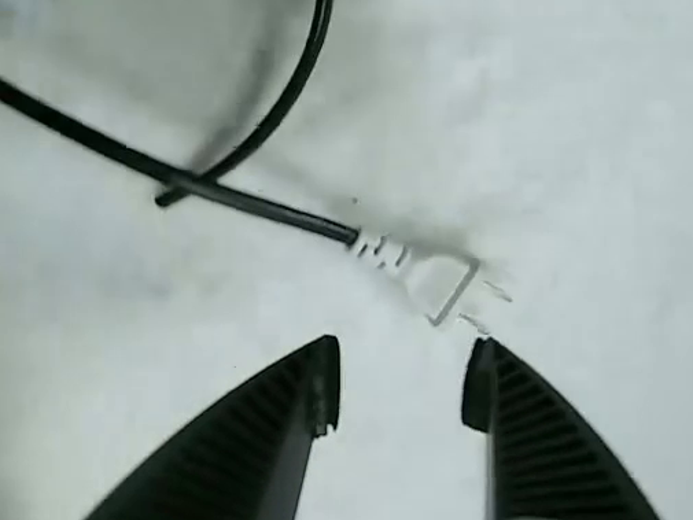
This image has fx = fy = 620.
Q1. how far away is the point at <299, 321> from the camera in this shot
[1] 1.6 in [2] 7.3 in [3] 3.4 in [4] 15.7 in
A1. 2

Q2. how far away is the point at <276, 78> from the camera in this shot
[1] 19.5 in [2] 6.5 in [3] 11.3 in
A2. 2

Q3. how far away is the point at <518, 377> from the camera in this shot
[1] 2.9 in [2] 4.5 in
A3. 2

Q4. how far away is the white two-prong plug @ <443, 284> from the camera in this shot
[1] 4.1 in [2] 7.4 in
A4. 2

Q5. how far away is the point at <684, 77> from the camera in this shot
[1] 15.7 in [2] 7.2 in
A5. 2

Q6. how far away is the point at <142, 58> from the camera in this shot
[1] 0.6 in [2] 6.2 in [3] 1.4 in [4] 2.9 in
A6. 2

